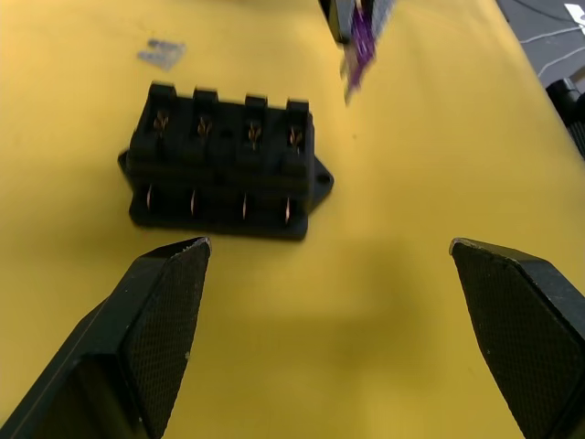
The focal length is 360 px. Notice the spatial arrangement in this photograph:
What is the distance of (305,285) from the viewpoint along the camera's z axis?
0.432 ft

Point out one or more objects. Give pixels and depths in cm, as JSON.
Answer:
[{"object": "fuse box", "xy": [224, 160], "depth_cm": 12.2}]

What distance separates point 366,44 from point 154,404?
0.098 meters

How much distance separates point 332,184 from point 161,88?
0.075m

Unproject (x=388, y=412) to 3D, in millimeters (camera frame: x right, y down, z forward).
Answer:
(30, 59, 108)

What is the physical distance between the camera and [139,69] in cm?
17.3

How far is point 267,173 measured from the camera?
4.88 inches

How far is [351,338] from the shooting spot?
12.0 centimetres

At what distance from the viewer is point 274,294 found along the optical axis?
0.128 m

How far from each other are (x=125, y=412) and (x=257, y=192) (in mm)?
82

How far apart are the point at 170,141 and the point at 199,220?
30mm

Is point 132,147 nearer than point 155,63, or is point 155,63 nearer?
point 132,147

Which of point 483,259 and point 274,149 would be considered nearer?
point 483,259

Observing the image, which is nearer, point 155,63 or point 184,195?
point 184,195

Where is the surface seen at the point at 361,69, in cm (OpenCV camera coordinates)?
(2.0, -4.1, 9.8)

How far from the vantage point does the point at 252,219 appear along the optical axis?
5.31 inches

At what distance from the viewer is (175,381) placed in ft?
0.251

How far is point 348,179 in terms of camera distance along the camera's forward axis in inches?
6.21
